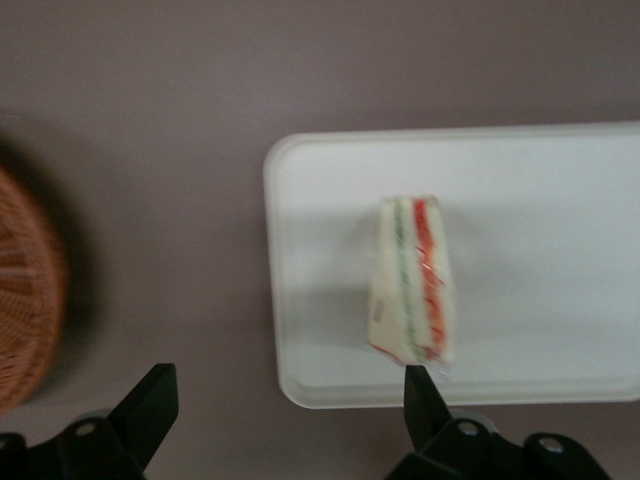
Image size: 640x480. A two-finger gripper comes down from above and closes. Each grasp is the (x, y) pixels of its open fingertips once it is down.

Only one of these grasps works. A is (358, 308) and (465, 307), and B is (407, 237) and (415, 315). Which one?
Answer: A

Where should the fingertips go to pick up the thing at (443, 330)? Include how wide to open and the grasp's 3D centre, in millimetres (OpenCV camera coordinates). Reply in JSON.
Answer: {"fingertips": [[368, 279], [455, 284]], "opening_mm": 71, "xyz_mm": [72, 30, 314]}

